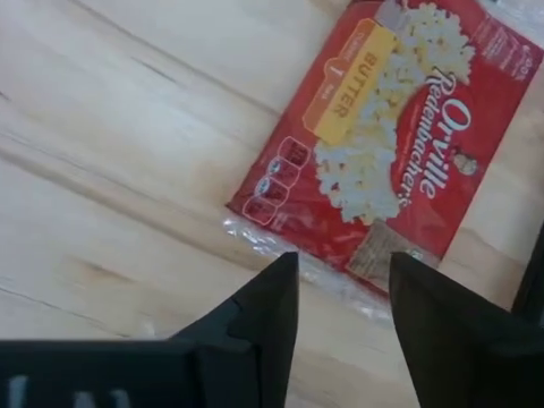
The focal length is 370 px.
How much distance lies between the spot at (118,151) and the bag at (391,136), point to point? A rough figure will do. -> Roughly 5in in a straight line.
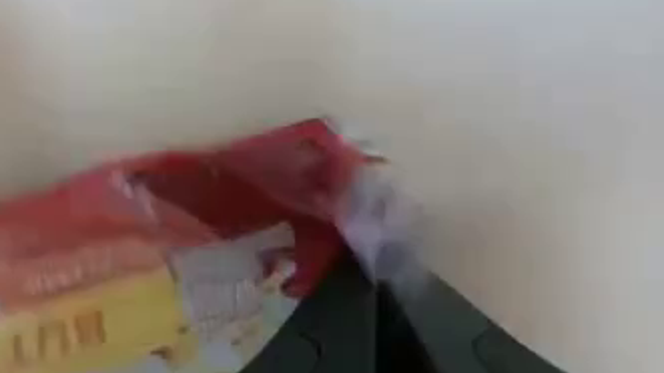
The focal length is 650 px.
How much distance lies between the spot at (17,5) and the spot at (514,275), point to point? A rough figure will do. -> Roughly 4in in a straight line.
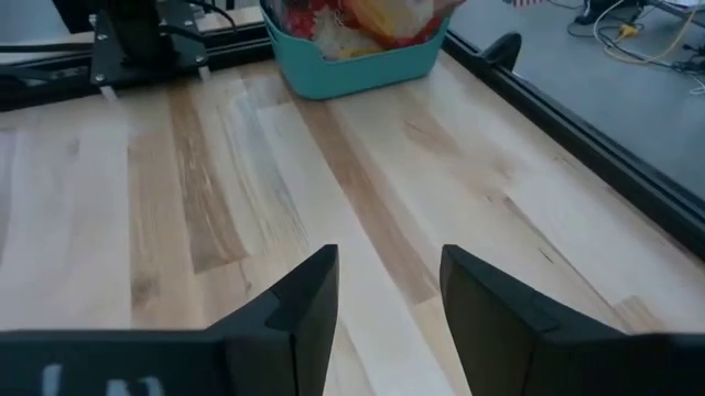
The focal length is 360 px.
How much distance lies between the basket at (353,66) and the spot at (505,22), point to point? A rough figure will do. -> Roughly 103in in a straight line.
